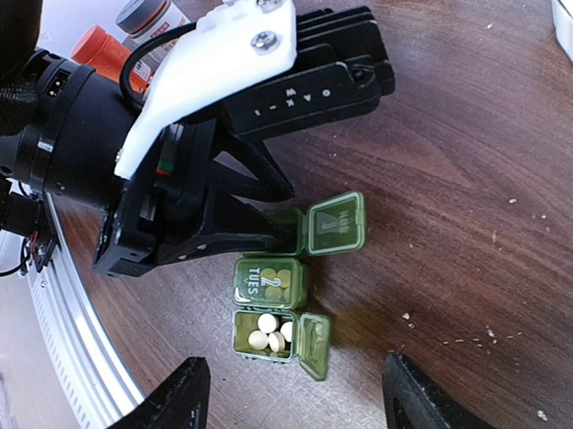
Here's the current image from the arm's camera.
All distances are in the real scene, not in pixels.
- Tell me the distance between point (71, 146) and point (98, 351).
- Roughly 24.8 cm
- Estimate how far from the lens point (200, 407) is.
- Roughly 8.8 cm
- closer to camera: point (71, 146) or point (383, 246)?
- Point (71, 146)
